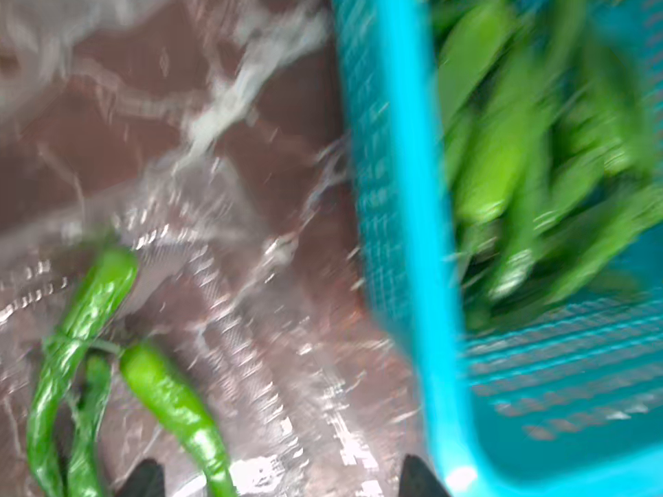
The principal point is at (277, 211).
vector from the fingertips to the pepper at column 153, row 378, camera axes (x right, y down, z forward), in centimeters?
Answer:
(-5.1, 1.2, 9.5)
